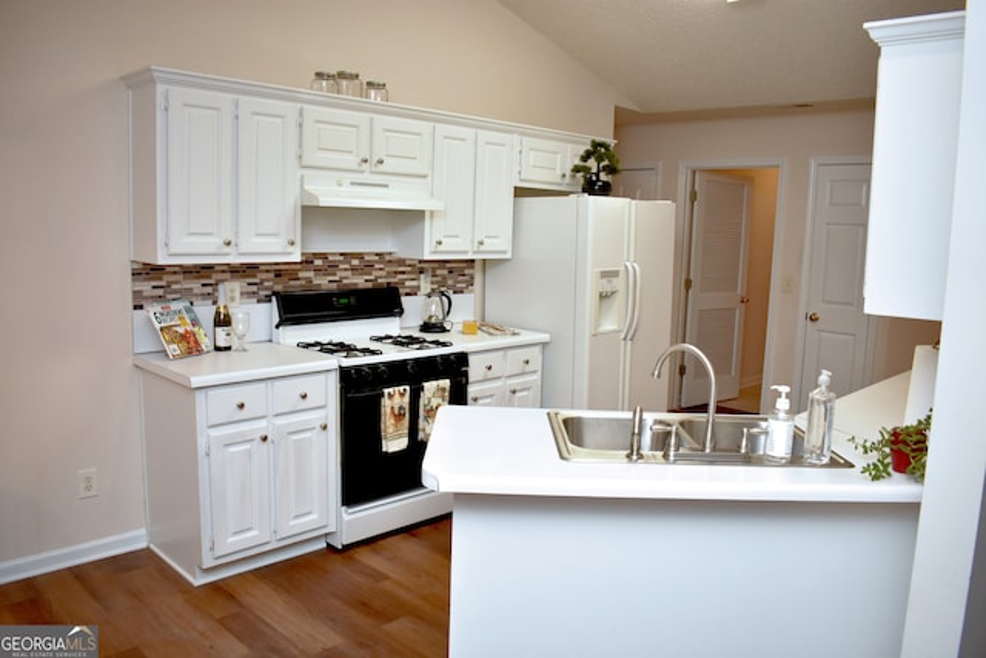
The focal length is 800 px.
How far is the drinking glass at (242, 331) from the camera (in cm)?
382.6
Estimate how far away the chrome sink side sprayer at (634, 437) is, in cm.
230.3
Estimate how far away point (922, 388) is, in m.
2.48
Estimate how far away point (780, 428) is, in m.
2.32
